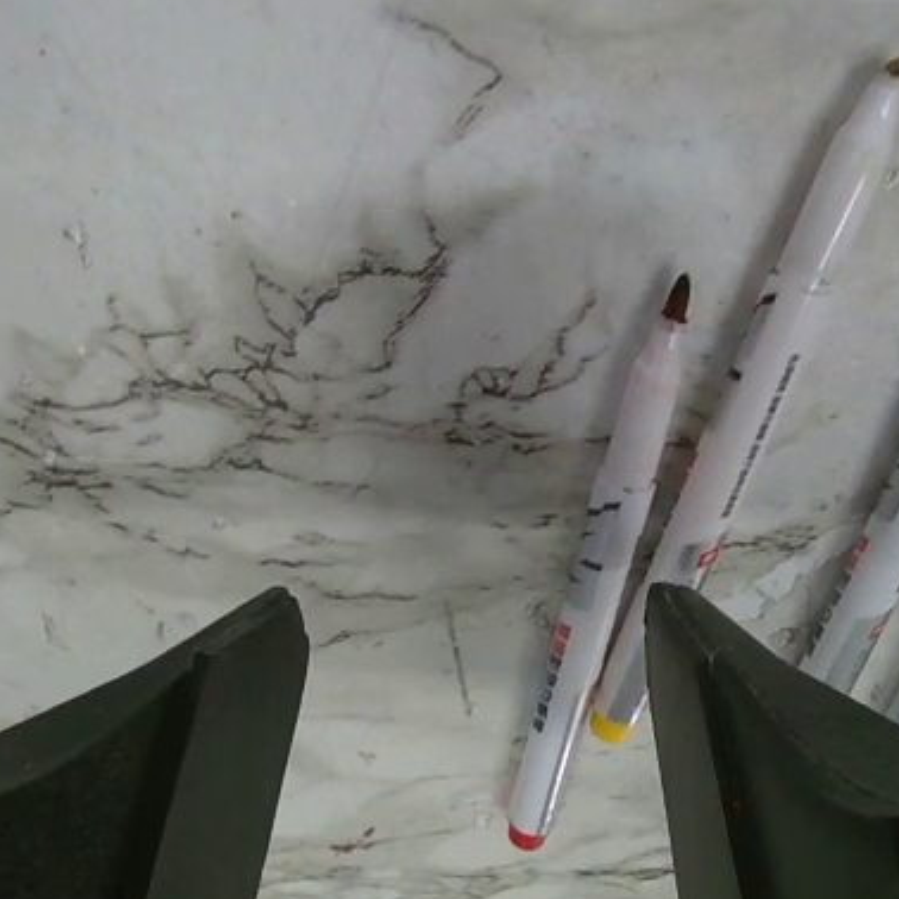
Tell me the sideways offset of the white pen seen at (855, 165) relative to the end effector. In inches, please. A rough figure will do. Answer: right: 2in
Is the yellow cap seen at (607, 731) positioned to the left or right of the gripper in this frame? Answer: right
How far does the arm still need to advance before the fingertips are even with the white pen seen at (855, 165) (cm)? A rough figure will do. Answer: approximately 3cm
